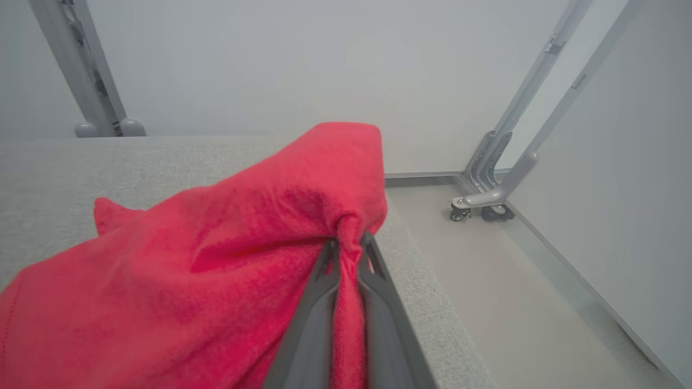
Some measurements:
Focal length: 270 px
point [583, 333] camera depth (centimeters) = 60
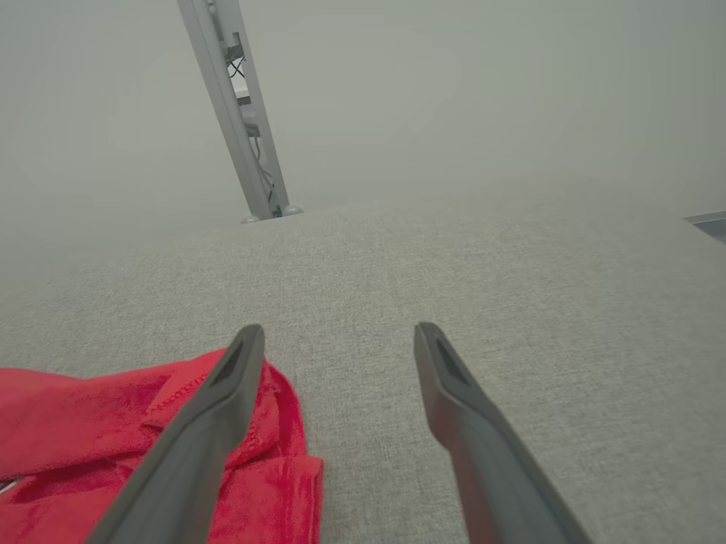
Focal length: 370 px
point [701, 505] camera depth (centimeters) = 13
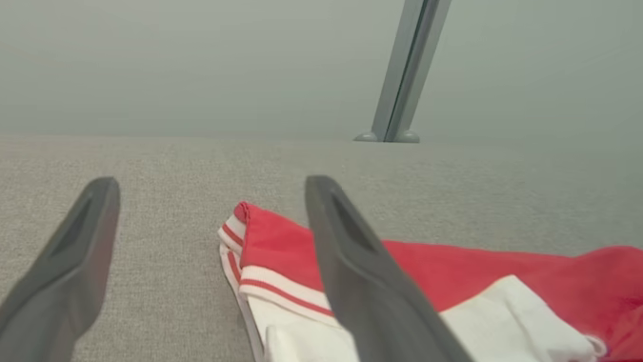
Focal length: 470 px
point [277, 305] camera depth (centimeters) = 22
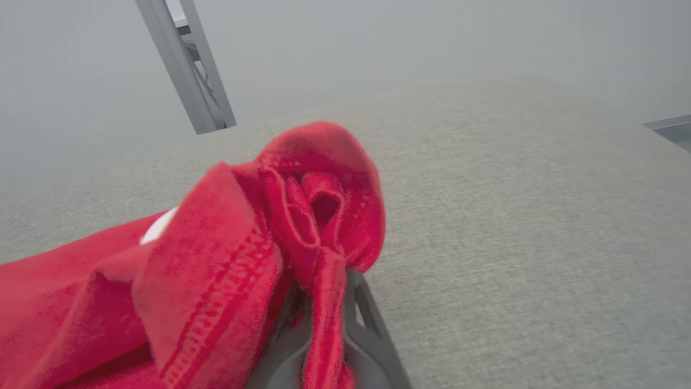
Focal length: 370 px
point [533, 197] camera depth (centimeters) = 20
